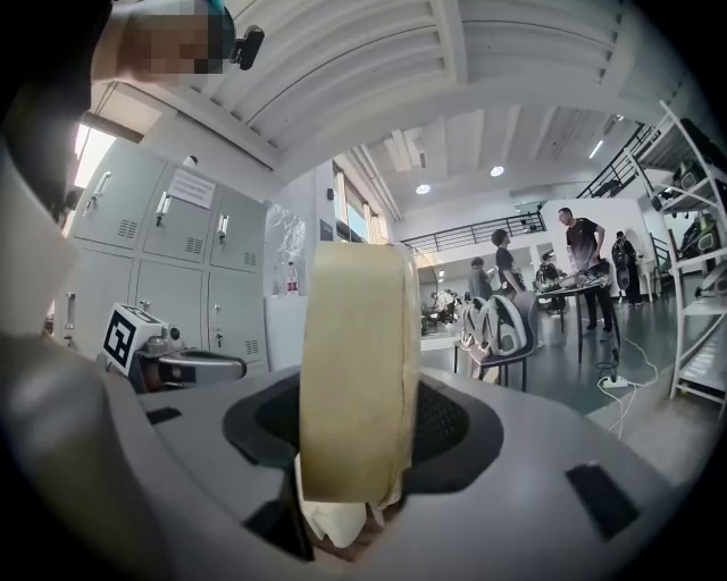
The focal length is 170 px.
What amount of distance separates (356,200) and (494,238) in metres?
4.18

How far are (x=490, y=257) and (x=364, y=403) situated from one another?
6480 mm

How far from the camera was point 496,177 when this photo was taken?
179.87 inches

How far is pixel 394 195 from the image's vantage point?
5.80 metres

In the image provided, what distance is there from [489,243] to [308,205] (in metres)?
5.76

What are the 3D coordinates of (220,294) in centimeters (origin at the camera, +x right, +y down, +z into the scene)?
(-64.7, 3.9, 64.5)

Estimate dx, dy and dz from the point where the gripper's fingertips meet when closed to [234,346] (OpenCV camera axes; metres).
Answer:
(-0.586, 0.226, 0.547)

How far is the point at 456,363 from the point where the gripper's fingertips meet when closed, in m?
1.94

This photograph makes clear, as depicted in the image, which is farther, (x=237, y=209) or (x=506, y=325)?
(x=506, y=325)

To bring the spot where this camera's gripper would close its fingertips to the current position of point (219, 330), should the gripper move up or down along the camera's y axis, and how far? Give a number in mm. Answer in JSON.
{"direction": "down", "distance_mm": 143}

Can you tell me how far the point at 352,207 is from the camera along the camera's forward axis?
185.12 inches

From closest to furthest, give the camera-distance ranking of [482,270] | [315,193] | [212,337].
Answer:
[212,337] → [315,193] → [482,270]

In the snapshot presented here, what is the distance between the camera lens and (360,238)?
407.4cm

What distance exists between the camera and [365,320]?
7.1 centimetres

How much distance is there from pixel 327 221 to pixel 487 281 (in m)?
2.83

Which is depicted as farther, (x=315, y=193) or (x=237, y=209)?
(x=315, y=193)

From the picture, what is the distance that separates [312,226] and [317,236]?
0.14m

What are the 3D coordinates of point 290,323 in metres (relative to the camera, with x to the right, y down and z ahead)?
(-0.423, 0.218, 0.926)

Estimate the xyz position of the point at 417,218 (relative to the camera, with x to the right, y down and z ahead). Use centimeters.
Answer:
(200.4, -254.7, 608.2)

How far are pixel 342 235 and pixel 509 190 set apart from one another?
20.928 ft

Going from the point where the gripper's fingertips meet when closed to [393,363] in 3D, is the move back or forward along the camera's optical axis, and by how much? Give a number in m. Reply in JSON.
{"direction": "back", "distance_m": 0.040}

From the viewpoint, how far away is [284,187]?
5.528 feet

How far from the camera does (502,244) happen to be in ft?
5.95

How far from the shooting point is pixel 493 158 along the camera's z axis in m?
4.07

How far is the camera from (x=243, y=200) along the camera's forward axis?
2.605 ft

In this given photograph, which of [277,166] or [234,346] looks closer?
[234,346]

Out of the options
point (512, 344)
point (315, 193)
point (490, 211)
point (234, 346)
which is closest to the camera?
point (234, 346)
